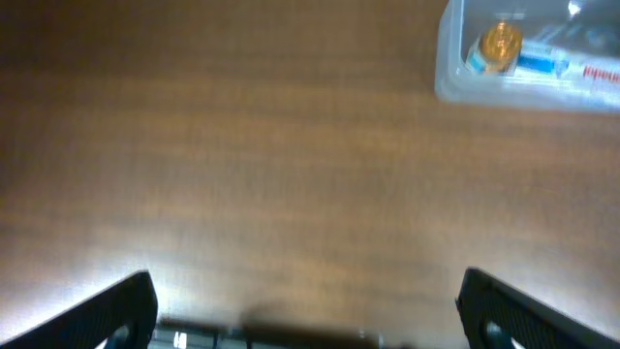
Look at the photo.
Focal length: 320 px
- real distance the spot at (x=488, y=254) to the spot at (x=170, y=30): 50.0 centimeters
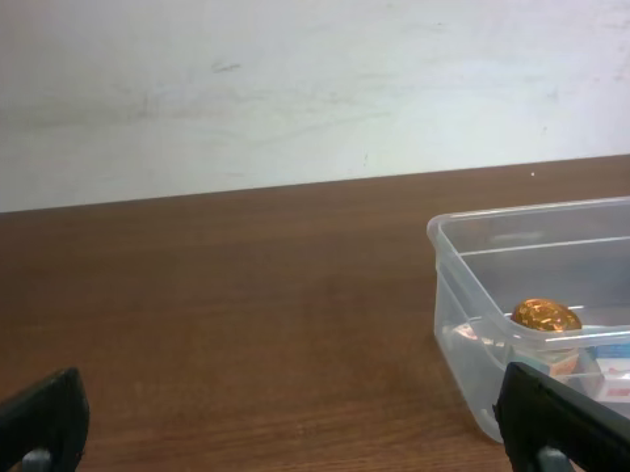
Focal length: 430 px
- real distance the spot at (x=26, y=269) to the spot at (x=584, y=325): 55.5 centimeters
